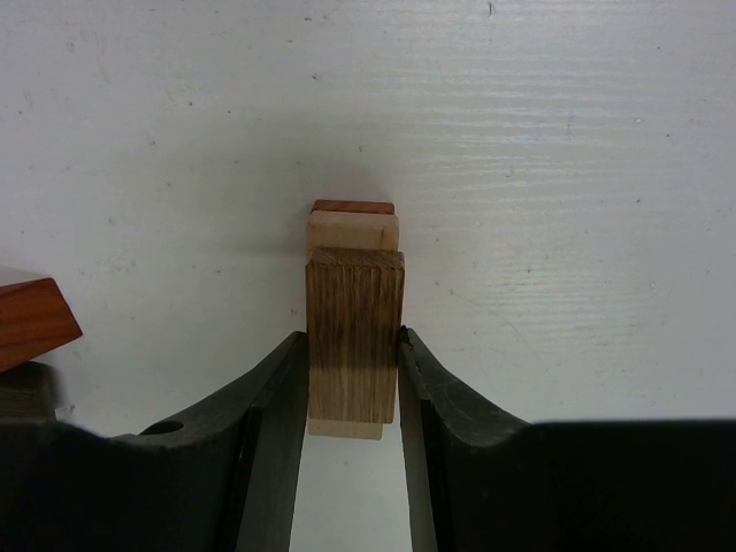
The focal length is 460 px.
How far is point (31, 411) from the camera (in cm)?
19.7
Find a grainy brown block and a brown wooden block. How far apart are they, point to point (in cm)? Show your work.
Grainy brown block: pixel (353, 284), depth ≈ 13.4 cm
Brown wooden block: pixel (37, 319), depth ≈ 18.7 cm
Offset in the image plane ≈ 13.5 cm
Depth offset = 18.7 - 13.4 = 5.3 cm
Straight-line distance = sqrt(offset in the image plane^2 + depth offset^2) = sqrt(13.5^2 + 5.3^2) = 14.5 cm
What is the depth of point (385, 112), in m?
0.16
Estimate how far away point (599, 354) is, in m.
0.20
